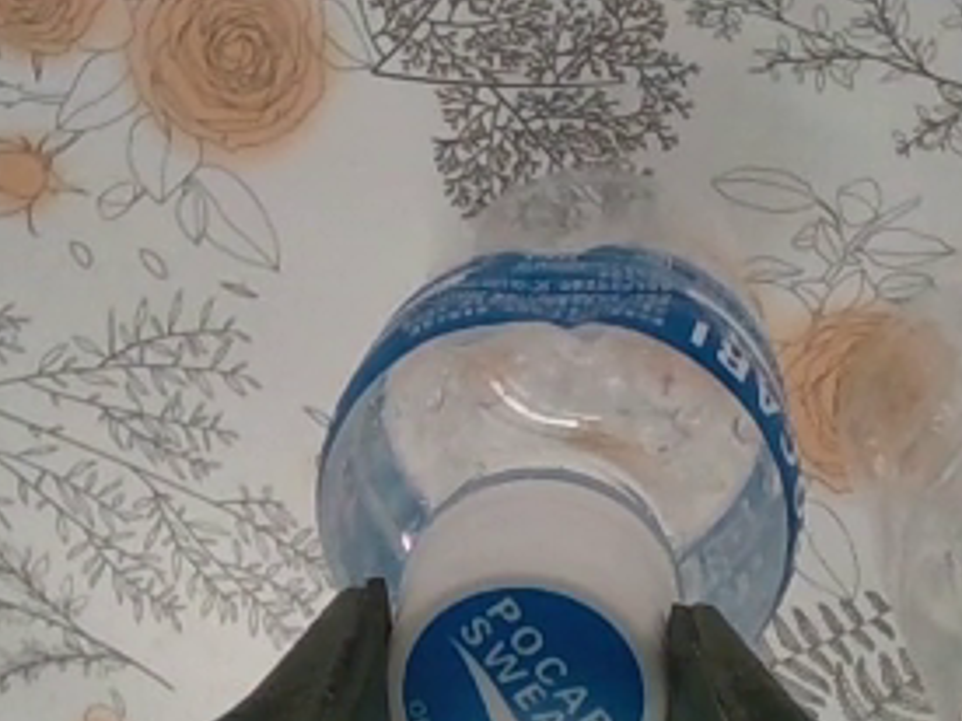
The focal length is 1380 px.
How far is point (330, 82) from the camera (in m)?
0.276
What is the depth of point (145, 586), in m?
0.313
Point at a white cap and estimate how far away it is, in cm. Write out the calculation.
Position in the image: (540, 575)
Edge pixels: (397, 629), (661, 657)
Size in pixels = √((661 - 397)² + (657 - 629)²) = 265 px
Actual size ≈ 2.6 cm
Distance = focal length × actual size / size in pixels = 1380 × 2.6 / 265 = 13.5 cm
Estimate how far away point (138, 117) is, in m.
0.281
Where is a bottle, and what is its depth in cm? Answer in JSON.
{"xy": [557, 467], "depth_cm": 15.3}
